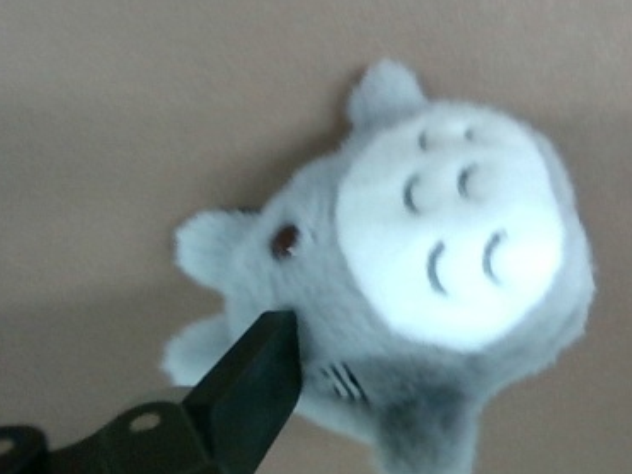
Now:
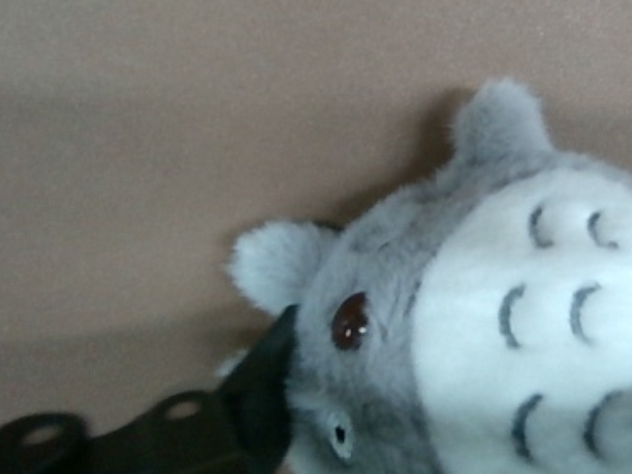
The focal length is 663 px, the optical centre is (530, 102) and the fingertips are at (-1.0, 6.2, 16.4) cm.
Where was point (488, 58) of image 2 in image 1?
[414, 40]
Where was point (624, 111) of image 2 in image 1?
[535, 87]
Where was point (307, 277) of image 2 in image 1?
[239, 241]
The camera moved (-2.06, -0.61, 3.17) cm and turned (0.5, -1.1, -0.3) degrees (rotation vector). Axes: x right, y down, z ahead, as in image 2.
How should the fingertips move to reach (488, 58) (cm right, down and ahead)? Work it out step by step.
Match in image 1: (414, 40)
Lens distortion: small
With the camera's turn undone = (414, 40) rotated by (-0.5, 1.1, 0.3) degrees = (427, 45)
Disparity in x = 427 − 488 = -61 px
Pixels from centre = 427 − 530 = -103 px
Depth = (focal length × move right − pixels from centre × move ahead) ÷ disparity = (663 × (-2.06) − (-103) × 3.17) ÷ (-61) = (-1365.78 − (-326.51)) ÷ (-61) = -1039.27 ÷ (-61) = 17.0 cm
Right of the camera = (x − centre x) × depth ÷ focal length = (488 − 530) × 17.0 ÷ 663 = -1.1 cm
Down from the camera = (y − centre y) × depth ÷ focal length = (58 − 102) × 17.0 ÷ 663 = -1.1 cm
Offset = (right, down, depth) − fingertips = (-1.1, -1.1, 17.0) − (-1.0, 6.2, 16.4) = (-0.1, -7.3, 0.6) cm
Would the fingertips close on that exact spot? no
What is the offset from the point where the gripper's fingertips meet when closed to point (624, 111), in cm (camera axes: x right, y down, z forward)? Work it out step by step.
Match in image 1: (535, 87)
Lens distortion: small
With the camera's turn undone = (535, 87) rotated by (-0.5, 1.1, 0.3) degrees = (548, 93)
Disparity in x = 548 − 624 = -76 px
Pixels from centre = 548 − 530 = 18 px
Depth = (focal length × move right − pixels from centre × move ahead) ÷ disparity = (663 × (-2.06) − 18 × 3.17) ÷ (-76) = (-1365.78 − 57.06) ÷ (-76) = -1422.84 ÷ (-76) = 18.7 cm
Right of the camera = (x − centre x) × depth ÷ focal length = (624 − 530) × 18.7 ÷ 663 = 2.7 cm
Down from the camera = (y − centre y) × depth ÷ focal length = (111 − 102) × 18.7 ÷ 663 = 0.3 cm
Offset = (right, down, depth) − fingertips = (2.7, 0.3, 18.7) − (-1.0, 6.2, 16.4) = (3.7, -5.9, 2.3) cm
Would the fingertips close on that exact spot? no
